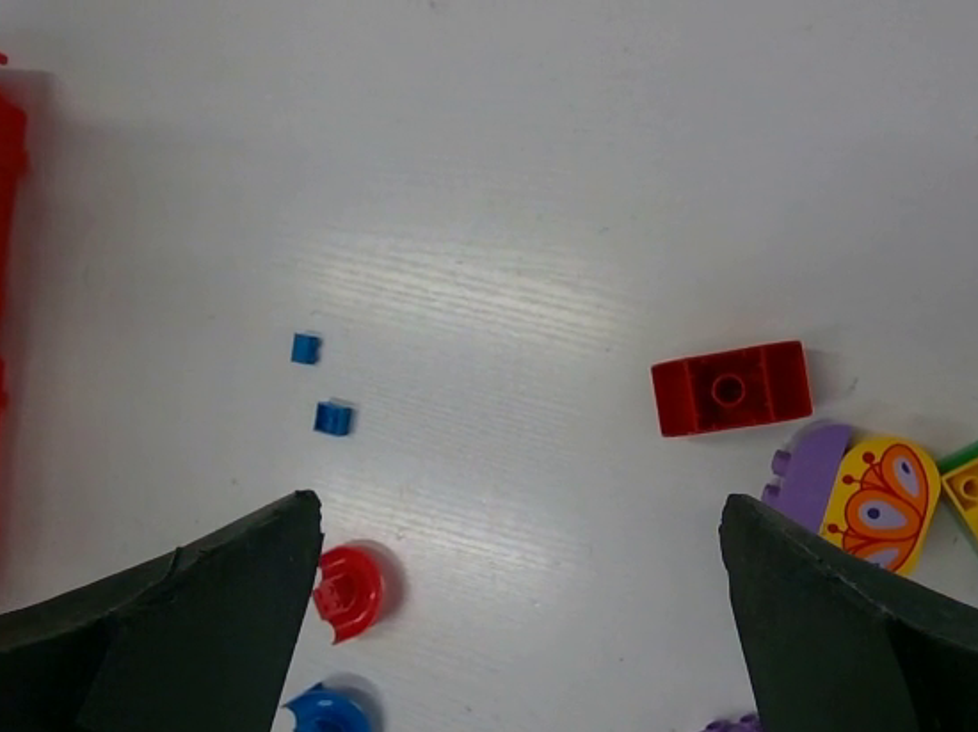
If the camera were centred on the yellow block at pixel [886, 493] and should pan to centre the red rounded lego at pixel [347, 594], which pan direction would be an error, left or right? right
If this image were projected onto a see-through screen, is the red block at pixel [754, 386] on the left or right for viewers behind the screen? left
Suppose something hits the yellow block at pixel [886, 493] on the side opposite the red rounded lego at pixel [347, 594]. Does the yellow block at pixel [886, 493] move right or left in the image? left
